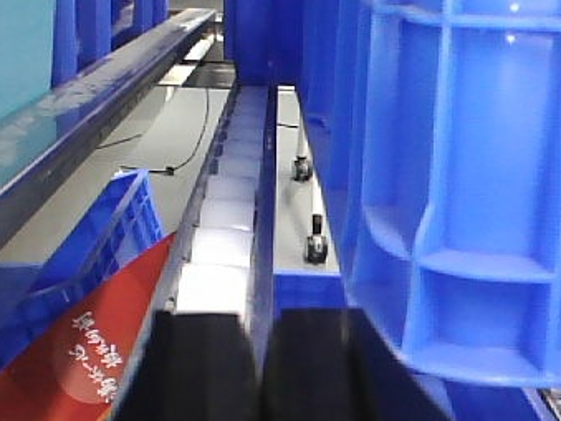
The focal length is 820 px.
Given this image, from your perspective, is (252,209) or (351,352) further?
(252,209)

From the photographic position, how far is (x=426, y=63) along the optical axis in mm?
203

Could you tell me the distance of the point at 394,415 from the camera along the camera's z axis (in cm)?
8.7

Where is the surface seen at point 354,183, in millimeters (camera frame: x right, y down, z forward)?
(24, -9, 268)

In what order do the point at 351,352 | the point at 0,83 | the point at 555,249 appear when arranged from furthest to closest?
1. the point at 0,83
2. the point at 555,249
3. the point at 351,352

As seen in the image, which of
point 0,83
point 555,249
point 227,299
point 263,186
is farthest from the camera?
point 263,186

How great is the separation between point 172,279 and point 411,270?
13.2 cm

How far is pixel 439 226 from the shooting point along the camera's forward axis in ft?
0.679

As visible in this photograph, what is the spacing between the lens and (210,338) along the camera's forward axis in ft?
0.325

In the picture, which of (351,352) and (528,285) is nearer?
(351,352)

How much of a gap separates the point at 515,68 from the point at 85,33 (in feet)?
1.277

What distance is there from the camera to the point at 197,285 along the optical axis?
0.309 meters

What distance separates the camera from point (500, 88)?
0.195 m

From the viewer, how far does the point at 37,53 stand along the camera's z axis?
425 millimetres

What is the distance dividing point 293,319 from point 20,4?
32.8cm

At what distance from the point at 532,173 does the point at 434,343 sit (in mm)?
53

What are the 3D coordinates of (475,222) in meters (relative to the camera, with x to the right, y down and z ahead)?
(0.049, 0.003, 0.207)

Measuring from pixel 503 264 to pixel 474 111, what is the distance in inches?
1.51

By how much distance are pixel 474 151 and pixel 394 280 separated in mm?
45

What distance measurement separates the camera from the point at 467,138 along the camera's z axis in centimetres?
20.1

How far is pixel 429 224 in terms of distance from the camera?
205 millimetres

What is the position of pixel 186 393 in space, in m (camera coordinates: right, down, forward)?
(-0.010, 0.020, 0.090)
